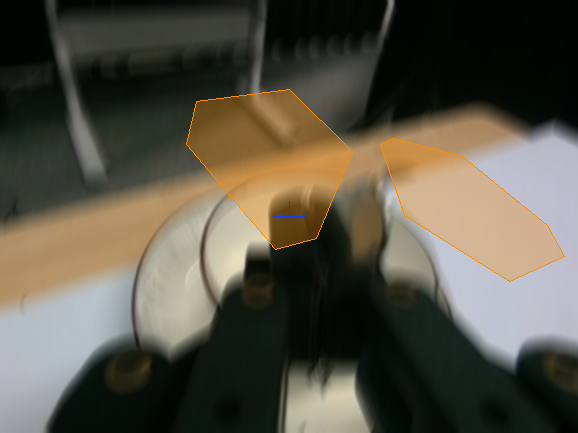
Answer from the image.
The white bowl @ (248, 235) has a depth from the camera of twenty-two centimetres.
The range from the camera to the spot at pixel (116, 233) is thirty centimetres.
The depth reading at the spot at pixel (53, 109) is one hundred fifty-five centimetres.
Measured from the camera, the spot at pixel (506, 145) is forty-six centimetres away.
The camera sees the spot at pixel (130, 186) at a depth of one hundred twenty-seven centimetres.
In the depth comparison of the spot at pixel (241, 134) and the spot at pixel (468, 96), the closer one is the spot at pixel (468, 96).
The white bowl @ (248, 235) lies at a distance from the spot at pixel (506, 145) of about thirty-eight centimetres.
